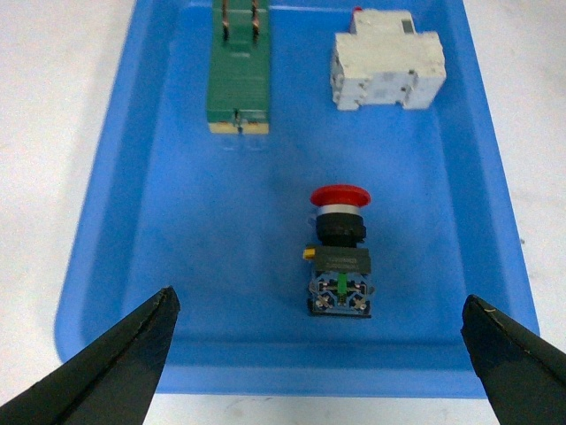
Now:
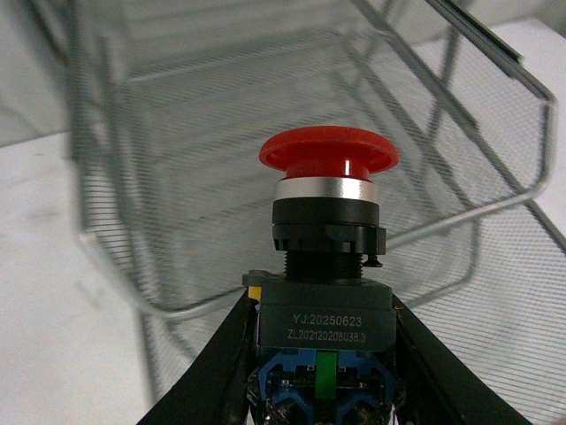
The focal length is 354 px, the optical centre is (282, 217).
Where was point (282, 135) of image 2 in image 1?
moved
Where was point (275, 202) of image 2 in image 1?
moved
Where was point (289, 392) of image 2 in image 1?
moved
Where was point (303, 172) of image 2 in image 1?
moved
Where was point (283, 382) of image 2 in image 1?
moved
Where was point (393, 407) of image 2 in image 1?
on the gripper
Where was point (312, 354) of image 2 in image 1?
moved
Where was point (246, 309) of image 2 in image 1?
on the gripper
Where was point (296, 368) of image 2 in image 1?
moved
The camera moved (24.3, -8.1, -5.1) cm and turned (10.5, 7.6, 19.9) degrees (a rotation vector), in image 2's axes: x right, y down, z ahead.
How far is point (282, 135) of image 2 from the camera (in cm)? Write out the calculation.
Match in image 1: it moved, so can't triangulate
Estimated depth ≈ 8.6 cm
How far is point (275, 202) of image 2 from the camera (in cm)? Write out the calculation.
Match in image 1: it moved, so can't triangulate
Estimated depth ≈ 9.0 cm
